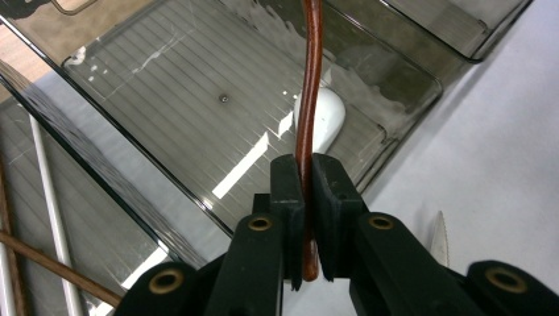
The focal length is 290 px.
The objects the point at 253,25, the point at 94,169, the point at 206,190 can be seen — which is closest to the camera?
the point at 94,169

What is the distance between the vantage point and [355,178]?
23.5 centimetres

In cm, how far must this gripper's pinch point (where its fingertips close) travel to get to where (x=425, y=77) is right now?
12.4

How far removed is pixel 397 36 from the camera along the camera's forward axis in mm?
198

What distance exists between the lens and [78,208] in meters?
0.211

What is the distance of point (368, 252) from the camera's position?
0.064 metres

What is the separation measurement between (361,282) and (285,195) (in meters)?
0.029

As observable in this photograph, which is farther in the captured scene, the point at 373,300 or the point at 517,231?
the point at 517,231

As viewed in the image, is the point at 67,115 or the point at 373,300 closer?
the point at 373,300

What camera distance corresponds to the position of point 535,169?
0.823 feet

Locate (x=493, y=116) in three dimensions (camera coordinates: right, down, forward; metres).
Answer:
(0.200, -0.039, 0.265)

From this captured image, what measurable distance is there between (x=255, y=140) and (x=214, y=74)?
0.239ft

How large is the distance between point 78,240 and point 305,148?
0.200 m

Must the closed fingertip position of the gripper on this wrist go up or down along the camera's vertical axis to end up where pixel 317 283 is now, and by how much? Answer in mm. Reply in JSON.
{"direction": "down", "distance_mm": 84}

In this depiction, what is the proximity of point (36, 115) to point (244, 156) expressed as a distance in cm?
13.2

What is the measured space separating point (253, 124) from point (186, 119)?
5.6cm

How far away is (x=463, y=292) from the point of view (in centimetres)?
5.0

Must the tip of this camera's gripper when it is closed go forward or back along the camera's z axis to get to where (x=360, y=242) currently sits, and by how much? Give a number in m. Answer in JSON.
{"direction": "back", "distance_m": 0.045}

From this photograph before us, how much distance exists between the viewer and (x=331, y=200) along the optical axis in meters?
0.078

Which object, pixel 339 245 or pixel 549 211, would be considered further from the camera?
pixel 549 211

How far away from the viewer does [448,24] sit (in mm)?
293

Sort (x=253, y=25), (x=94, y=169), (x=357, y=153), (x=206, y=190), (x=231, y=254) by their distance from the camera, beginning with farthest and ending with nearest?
1. (x=253, y=25)
2. (x=357, y=153)
3. (x=206, y=190)
4. (x=94, y=169)
5. (x=231, y=254)

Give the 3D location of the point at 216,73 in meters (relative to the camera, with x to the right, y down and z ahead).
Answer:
(-0.056, -0.076, 0.255)

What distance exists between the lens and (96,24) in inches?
9.74

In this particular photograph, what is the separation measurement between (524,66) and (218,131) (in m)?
0.308

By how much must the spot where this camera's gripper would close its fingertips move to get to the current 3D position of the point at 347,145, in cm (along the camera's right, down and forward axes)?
(4.8, -1.8, 12.9)

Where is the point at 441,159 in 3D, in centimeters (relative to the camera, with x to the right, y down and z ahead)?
(14.0, 0.1, 24.7)
